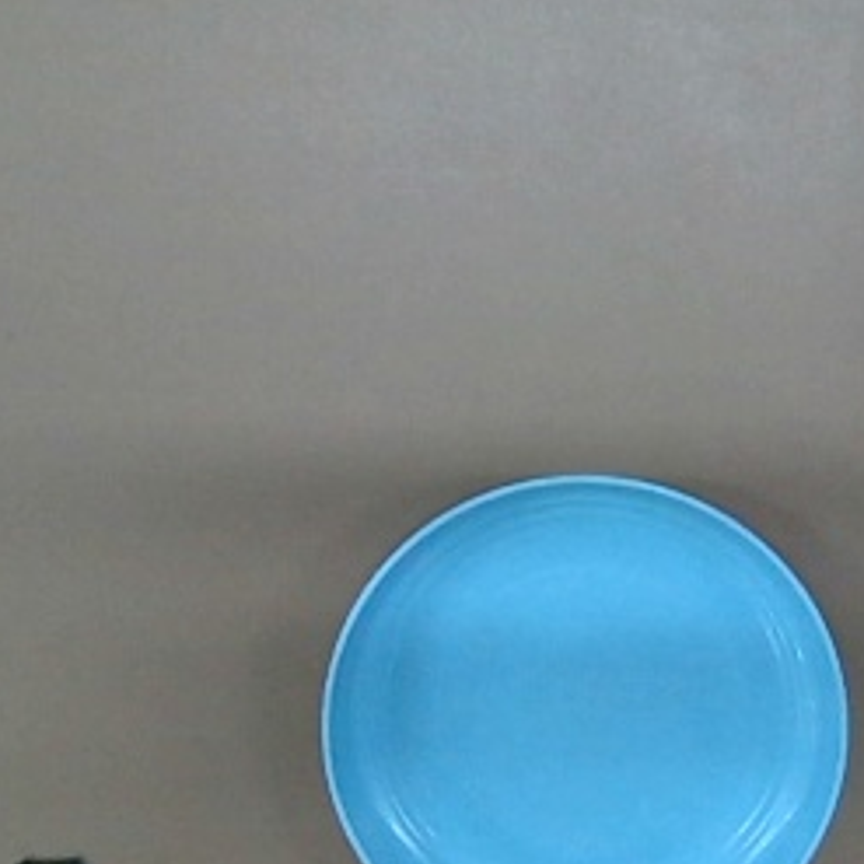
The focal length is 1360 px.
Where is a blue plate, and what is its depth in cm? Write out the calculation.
Position in the image: (582, 708)
Opposite edges: (323, 727), (844, 727)
Size in pixels = 844 − 323 = 521 px
Actual size ≈ 19.7 cm
Distance = focal length × actual size / size in pixels = 1360 × 19.7 / 521 = 51.4 cm
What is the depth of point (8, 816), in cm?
54.1
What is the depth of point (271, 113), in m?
0.51
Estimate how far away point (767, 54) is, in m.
0.51
